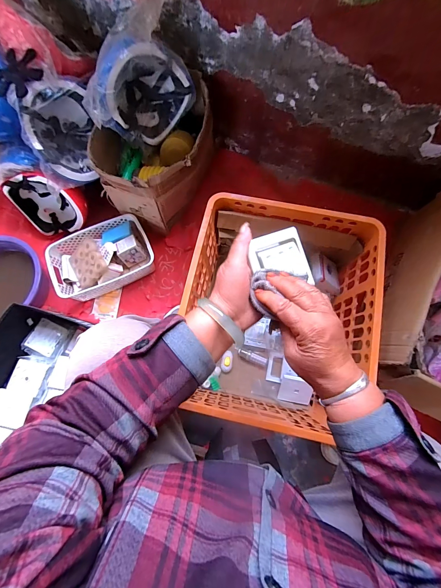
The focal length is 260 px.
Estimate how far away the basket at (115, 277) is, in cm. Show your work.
Edge pixels: (50, 279), (148, 239)
Actual size ≈ 33.3 cm
Size in the image = √((148 − 50)² + (279 − 239)²) = 106 px
Distance from the camera = focal length × actual size ÷ size in the image = 260 × 33.3 ÷ 106 = 81.7 cm
